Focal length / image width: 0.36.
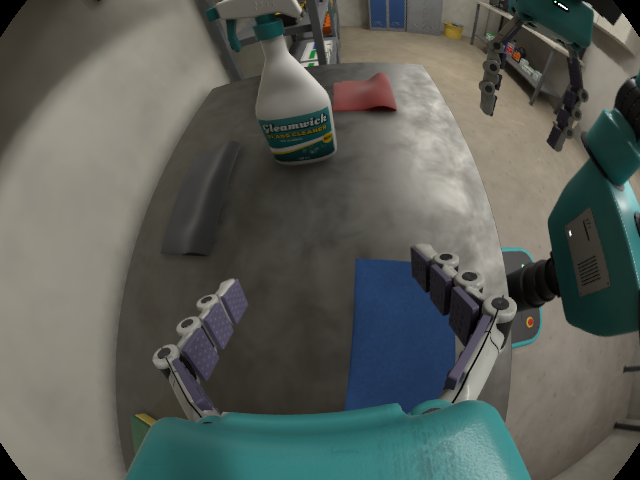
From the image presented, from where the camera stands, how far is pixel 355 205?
1.026 feet

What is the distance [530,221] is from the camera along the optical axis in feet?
3.495

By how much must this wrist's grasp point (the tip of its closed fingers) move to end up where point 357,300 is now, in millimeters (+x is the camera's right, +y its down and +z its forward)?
(41, 45, 110)

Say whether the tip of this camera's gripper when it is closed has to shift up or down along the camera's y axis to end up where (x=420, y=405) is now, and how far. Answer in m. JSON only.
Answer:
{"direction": "down", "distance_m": 0.016}

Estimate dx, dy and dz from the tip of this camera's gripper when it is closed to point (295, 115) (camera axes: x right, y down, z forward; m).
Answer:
(-0.035, -0.186, 0.116)

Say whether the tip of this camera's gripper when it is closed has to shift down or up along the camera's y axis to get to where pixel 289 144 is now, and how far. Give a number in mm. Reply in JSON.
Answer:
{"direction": "up", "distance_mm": 165}

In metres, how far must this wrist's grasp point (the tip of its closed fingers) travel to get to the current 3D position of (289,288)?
0.144

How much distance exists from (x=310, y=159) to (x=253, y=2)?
0.244m

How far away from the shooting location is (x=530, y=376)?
721 mm

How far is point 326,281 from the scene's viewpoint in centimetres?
27.7

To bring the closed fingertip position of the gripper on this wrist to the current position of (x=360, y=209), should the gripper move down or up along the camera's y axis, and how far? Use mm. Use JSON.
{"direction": "up", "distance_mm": 67}

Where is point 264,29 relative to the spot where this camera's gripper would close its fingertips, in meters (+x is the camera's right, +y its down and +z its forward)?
(-0.060, -0.243, 0.012)

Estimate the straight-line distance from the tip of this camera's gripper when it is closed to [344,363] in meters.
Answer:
0.148

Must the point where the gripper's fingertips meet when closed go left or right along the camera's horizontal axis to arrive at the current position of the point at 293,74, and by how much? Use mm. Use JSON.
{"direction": "left", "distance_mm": 34}

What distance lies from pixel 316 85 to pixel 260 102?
7.5cm

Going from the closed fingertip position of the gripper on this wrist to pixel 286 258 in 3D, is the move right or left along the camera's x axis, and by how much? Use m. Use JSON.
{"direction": "left", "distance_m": 0.047}

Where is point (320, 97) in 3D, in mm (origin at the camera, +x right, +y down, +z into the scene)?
(1, -181, 251)

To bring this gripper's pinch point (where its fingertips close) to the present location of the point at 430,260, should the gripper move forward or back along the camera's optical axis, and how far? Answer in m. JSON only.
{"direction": "back", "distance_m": 0.031}

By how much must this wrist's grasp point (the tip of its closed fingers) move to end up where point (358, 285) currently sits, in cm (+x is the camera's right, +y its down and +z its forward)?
(4.3, 2.9, 11.9)

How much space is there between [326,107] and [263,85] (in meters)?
0.087
